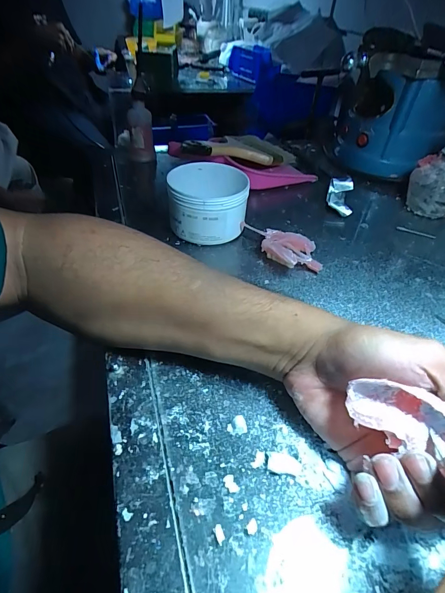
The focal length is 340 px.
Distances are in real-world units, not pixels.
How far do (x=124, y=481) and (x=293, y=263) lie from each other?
0.24m

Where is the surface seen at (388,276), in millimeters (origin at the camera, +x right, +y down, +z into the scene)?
(179, -21, 364)

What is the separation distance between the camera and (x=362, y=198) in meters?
0.49

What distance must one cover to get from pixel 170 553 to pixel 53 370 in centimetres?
114.0

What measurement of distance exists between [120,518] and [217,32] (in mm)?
1527

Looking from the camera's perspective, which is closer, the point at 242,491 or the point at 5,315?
the point at 242,491

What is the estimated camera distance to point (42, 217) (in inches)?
10.16

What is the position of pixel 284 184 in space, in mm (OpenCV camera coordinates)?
(93, -170, 508)

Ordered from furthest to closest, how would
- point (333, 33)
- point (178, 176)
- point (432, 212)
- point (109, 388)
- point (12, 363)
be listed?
point (12, 363) > point (333, 33) > point (432, 212) > point (178, 176) > point (109, 388)

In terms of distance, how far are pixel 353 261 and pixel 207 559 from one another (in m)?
0.31

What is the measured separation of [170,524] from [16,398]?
1128 mm

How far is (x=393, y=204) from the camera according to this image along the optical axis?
48.9 cm

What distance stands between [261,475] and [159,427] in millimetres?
74

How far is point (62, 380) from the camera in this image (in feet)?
3.80

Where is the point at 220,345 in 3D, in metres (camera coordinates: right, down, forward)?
(-0.002, 0.034, 0.234)

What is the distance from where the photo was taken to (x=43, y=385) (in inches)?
44.82

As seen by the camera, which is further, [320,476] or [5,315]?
[5,315]

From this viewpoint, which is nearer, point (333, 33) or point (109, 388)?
point (109, 388)

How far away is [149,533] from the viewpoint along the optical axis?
0.614ft

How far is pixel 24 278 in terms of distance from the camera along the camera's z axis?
0.25 meters

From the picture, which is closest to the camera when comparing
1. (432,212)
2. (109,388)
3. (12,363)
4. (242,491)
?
(242,491)

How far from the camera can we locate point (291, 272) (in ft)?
1.19

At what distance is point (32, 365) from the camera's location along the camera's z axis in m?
1.16
